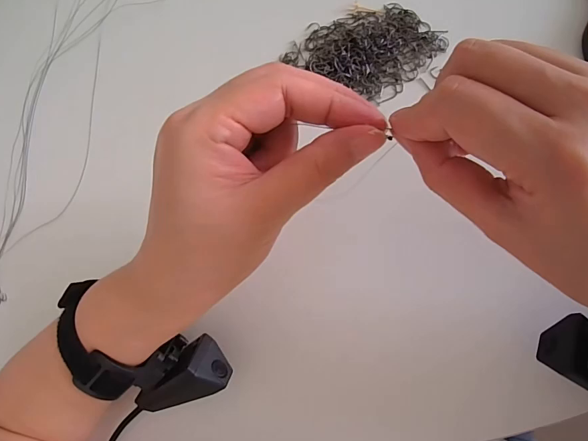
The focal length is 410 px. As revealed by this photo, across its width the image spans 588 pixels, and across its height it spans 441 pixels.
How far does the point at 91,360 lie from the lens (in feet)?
0.613

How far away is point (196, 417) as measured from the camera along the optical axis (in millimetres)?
261

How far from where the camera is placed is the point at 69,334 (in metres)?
0.193

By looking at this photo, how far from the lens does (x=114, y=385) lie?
0.195 m

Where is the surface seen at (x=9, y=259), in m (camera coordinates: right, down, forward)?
(-0.264, 0.031, 0.315)

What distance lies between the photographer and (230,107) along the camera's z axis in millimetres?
151

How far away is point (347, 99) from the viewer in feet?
0.525

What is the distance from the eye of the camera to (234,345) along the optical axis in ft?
0.830

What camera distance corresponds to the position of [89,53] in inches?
12.14

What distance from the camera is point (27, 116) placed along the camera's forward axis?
32.1 cm

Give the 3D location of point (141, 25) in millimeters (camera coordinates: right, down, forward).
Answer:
(-120, -165, 296)

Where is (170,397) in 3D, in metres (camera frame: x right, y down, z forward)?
(-0.079, 0.114, 0.238)
